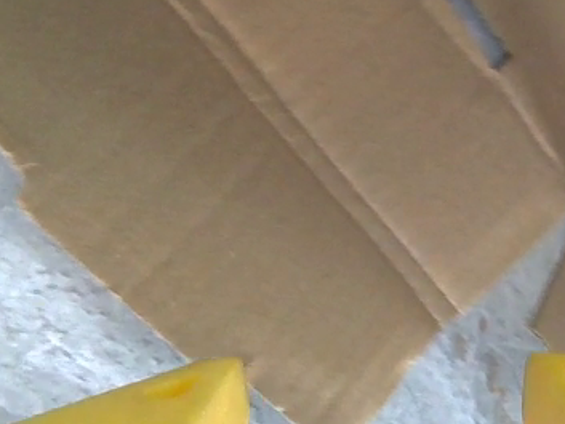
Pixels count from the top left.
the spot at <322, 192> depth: 16.6 centimeters
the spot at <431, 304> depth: 18.1 centimeters
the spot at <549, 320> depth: 19.2 centimeters
